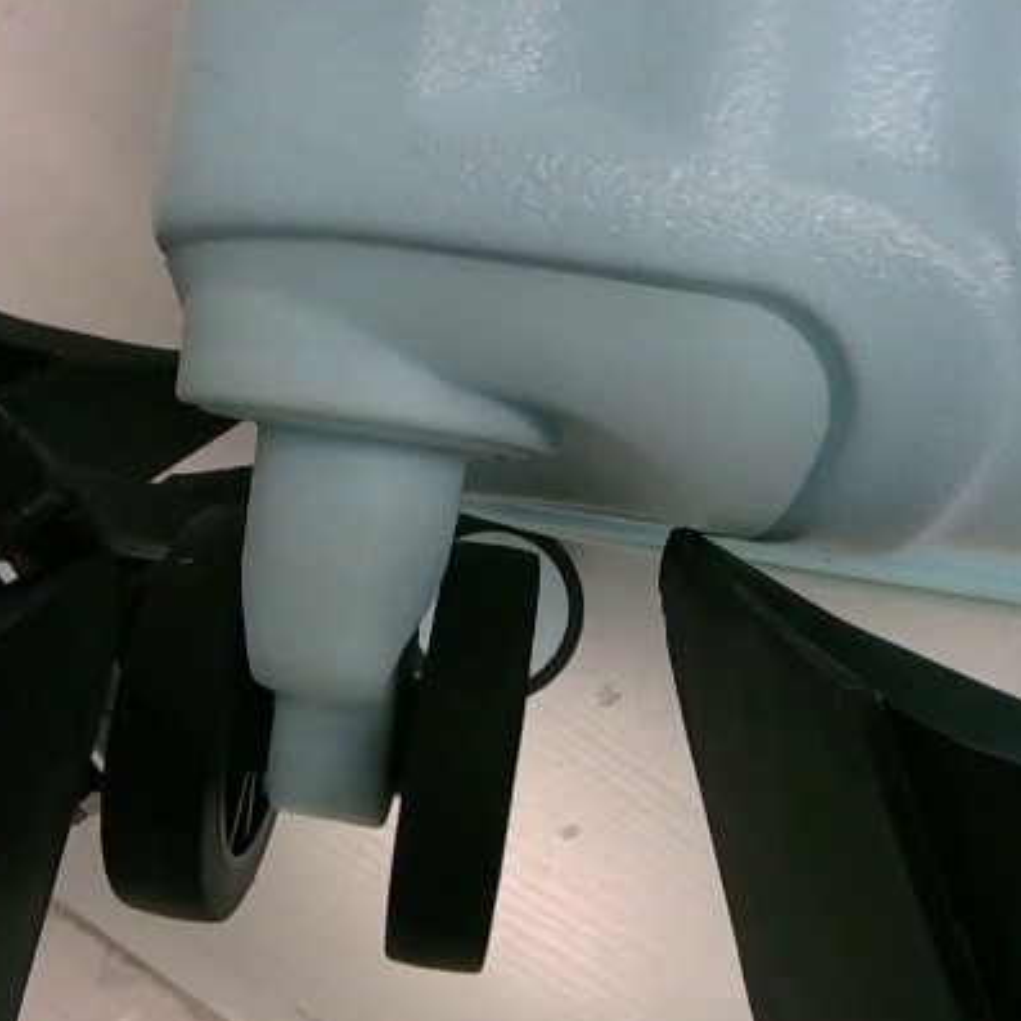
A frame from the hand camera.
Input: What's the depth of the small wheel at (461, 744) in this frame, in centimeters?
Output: 12.2 cm
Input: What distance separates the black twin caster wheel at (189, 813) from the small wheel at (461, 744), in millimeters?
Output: 34 mm
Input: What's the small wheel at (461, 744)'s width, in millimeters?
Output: 13 mm
